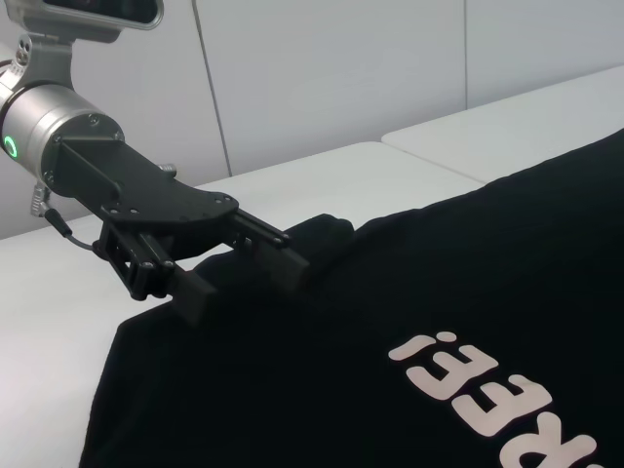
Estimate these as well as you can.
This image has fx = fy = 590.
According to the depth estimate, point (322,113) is 86.0 centimetres from the camera.
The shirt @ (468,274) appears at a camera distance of 47.9 centimetres.
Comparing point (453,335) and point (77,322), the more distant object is point (77,322).
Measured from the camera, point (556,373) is 36.3 centimetres away.
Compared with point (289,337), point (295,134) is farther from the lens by 42.5 centimetres.
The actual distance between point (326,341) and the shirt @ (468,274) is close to 13.7 centimetres.
